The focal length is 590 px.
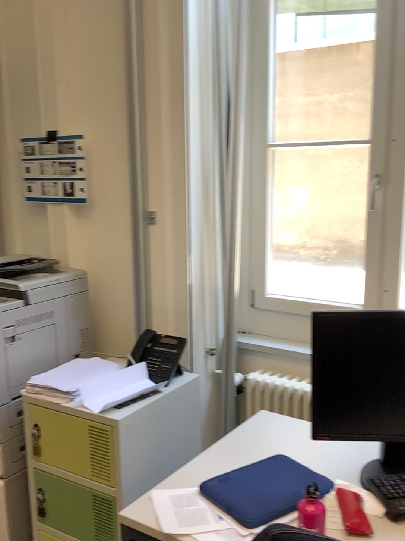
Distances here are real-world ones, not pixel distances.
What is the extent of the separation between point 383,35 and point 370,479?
1696 millimetres

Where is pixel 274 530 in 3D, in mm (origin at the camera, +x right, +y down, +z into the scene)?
(135, 482, 1096)

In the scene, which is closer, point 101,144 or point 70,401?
point 70,401

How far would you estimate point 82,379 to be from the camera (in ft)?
7.37

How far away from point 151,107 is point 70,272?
0.80 meters

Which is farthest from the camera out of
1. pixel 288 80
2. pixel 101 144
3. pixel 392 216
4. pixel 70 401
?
pixel 288 80

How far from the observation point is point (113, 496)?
6.69 ft

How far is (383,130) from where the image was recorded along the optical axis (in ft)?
7.90

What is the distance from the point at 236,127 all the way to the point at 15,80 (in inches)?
44.4

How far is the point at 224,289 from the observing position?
8.50ft

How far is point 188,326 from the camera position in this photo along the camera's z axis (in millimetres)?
2558

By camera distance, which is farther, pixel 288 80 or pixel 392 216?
pixel 288 80

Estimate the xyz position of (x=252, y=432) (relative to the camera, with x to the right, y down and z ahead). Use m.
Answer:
(0.17, 0.56, 2.05)

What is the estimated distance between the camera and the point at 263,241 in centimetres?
278

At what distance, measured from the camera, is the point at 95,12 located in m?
2.51

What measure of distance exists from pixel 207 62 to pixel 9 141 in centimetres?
107

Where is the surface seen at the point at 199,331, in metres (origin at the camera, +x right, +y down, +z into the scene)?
(-0.01, 0.27, 2.59)

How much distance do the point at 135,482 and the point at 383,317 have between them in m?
1.08

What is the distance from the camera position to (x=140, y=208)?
99.5 inches

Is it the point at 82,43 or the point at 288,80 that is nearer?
the point at 82,43

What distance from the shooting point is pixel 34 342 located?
2375 mm

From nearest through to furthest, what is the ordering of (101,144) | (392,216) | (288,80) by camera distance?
(392,216)
(101,144)
(288,80)

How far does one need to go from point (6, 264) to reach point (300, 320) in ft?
4.51
